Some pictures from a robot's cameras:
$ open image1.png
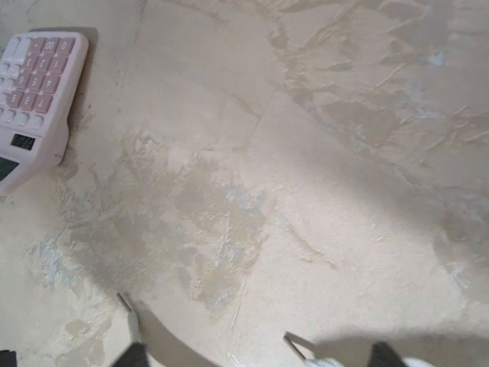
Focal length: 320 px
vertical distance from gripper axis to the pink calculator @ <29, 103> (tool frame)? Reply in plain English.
24 mm up in the tool frame.
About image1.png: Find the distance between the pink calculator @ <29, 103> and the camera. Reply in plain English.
The pink calculator @ <29, 103> sits about 273 mm away.
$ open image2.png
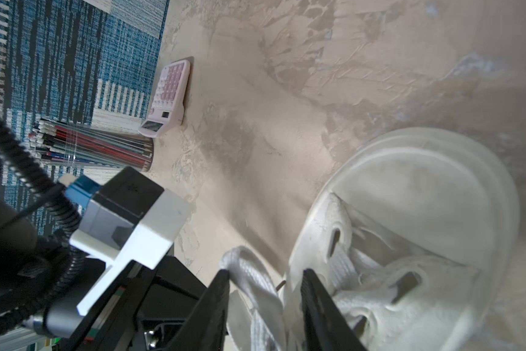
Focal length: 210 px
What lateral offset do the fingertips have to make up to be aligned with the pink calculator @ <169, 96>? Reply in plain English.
About 173 mm left.
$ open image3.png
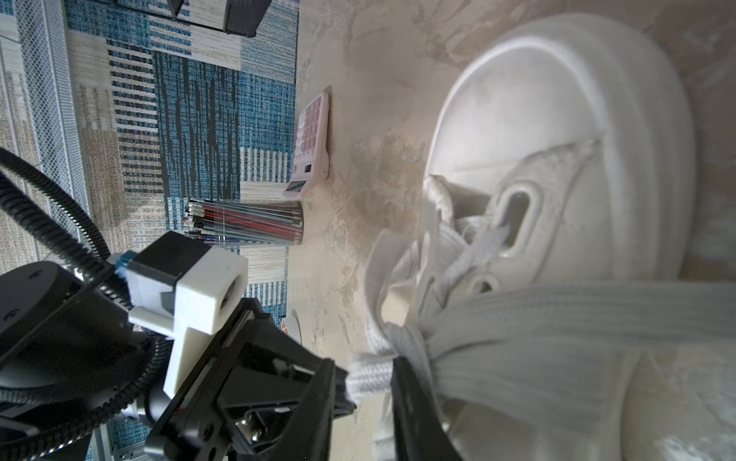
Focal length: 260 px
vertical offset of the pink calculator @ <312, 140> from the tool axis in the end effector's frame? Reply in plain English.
Approximately 26 mm up.
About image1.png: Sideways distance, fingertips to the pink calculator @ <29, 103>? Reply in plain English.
Estimate: 195 mm left.
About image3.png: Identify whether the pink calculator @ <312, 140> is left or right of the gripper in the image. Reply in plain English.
From what I can see, left.
